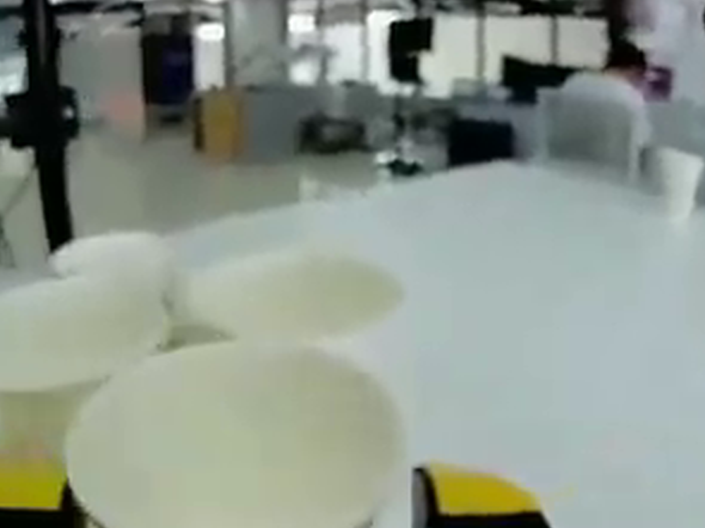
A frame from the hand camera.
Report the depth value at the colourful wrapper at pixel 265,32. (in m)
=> Colourful wrapper not found.
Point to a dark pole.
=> 39,70
